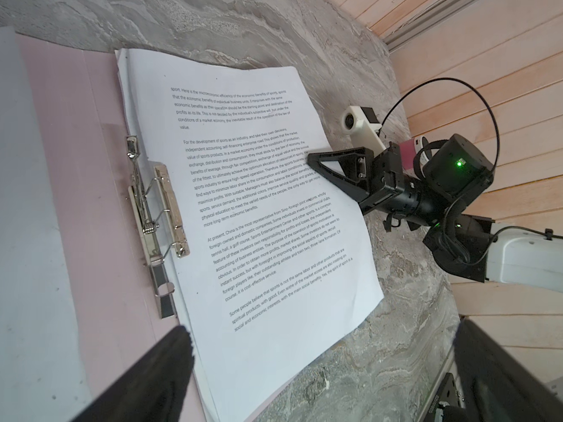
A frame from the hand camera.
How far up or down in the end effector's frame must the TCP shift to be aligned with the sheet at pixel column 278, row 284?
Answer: 143 millimeters down
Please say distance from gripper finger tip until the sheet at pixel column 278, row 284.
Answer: approximately 217 millimeters
